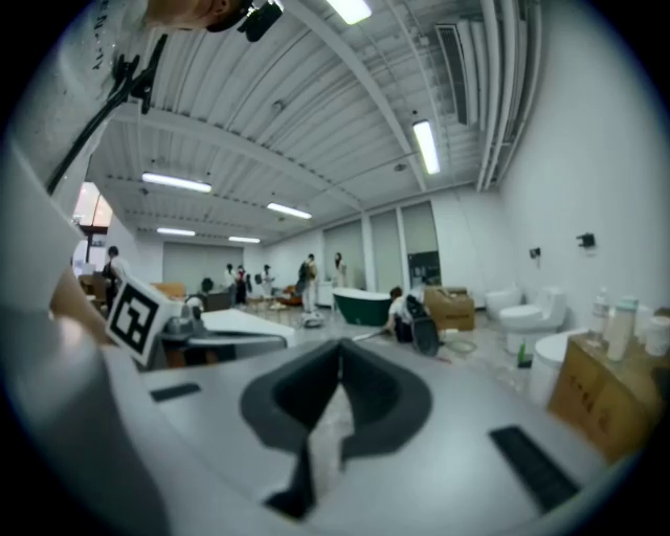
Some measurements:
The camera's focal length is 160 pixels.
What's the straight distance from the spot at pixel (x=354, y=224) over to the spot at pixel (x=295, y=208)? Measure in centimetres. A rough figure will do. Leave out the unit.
186

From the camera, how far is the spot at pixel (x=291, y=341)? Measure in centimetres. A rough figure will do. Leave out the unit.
118

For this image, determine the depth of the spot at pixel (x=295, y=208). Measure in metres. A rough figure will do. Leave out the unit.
3.70

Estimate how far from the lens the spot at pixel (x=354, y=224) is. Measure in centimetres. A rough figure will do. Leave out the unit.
473

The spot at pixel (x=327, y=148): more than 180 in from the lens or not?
Nope

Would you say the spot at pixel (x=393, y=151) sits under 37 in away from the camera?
Nope

